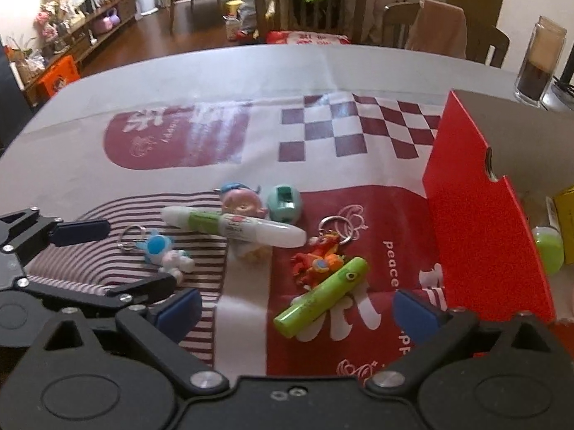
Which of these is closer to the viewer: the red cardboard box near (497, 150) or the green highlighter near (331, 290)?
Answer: the green highlighter
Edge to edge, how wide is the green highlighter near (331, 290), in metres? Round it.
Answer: It measures about 0.02 metres.
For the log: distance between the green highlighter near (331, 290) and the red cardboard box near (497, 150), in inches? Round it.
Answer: Around 8 inches.
